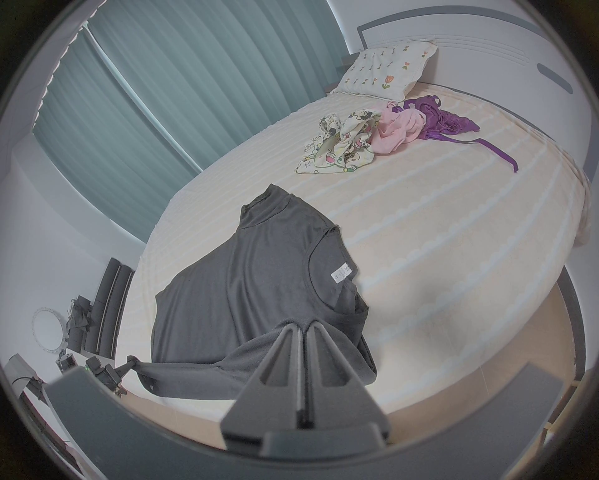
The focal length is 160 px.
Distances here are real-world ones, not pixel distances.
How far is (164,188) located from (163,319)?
1.76 metres

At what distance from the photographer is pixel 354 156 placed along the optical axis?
14.53 inches

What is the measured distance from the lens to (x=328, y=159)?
40.5 centimetres

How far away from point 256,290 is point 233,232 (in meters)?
0.22

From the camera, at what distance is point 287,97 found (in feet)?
3.77

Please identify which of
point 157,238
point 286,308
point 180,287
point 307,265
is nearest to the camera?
point 286,308

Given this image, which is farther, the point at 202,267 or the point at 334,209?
the point at 202,267

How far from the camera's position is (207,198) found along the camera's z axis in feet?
2.31

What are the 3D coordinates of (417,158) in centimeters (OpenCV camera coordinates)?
(28.0, -19.1, 30.6)

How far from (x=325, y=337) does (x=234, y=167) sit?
90.6 centimetres

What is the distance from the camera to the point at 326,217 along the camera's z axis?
31.7cm

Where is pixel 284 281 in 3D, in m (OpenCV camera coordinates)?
(-0.028, 0.073, 0.281)

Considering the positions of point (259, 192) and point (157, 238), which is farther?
point (157, 238)

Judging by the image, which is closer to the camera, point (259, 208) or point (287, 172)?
point (259, 208)

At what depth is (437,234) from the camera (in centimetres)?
21.0

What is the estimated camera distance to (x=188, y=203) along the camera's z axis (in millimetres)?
841

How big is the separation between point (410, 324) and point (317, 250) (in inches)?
7.32

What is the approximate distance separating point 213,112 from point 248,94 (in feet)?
1.11

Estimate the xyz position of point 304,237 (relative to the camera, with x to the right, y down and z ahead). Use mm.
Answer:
(10, -5, 315)

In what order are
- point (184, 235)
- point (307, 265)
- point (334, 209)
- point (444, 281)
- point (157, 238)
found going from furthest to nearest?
point (157, 238), point (184, 235), point (334, 209), point (307, 265), point (444, 281)

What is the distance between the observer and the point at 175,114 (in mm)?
968

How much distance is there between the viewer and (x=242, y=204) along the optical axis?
0.51 metres

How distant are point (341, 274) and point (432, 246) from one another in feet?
0.49
